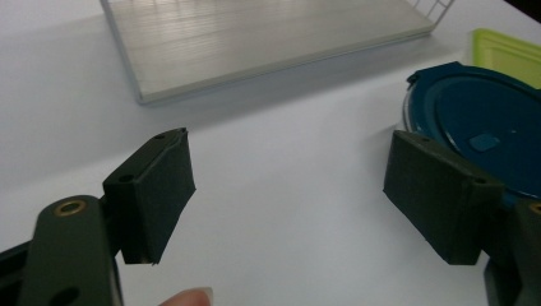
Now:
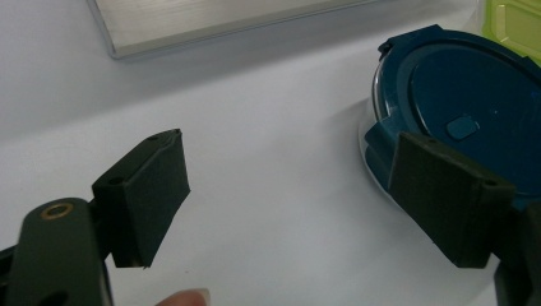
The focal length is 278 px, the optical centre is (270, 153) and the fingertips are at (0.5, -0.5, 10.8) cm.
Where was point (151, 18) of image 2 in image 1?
[173, 69]
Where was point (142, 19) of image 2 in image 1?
[166, 71]
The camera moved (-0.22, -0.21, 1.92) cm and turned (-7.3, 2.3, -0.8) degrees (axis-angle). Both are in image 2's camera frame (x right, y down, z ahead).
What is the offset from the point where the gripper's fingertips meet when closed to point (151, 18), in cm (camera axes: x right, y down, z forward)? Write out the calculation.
Match in image 1: (173, 69)
Lens distortion: small
With the camera's turn undone = (173, 69) rotated by (7.3, -2.3, 0.8) degrees = (157, 25)
Disparity in y = 25 - 18 = 7 px, too small to triangulate
Depth by eye ≈ 23.2 cm
Right of the camera ≈ -10.1 cm
Down from the camera ≈ -11.4 cm
From the fingertips = (right, down, depth) - fingertips = (-10.1, -11.4, 23.2) - (0.5, -0.5, 10.8) = (-10.6, -10.9, 12.4) cm
Is that point where the fingertips would close? no
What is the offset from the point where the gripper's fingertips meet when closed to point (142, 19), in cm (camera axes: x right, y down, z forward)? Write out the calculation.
Match in image 1: (166, 71)
Lens distortion: small
With the camera's turn undone = (166, 71) rotated by (7.3, -2.3, 0.8) degrees = (149, 27)
Disparity in y = 27 - 19 = 8 px, too small to triangulate
Depth by eye ≈ 22.9 cm
Right of the camera ≈ -10.7 cm
Down from the camera ≈ -11.1 cm
From the fingertips = (right, down, depth) - fingertips = (-10.7, -11.1, 22.9) - (0.5, -0.5, 10.8) = (-11.2, -10.6, 12.1) cm
Is that point where the fingertips would close? no
